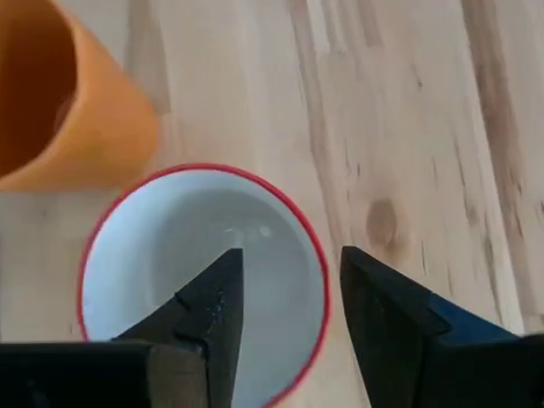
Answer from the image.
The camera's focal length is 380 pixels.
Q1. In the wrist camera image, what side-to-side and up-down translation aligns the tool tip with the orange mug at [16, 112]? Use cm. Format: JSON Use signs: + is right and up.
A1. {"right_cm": -13.7, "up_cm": 3.0}

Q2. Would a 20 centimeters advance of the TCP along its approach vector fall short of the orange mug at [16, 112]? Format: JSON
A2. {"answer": false}

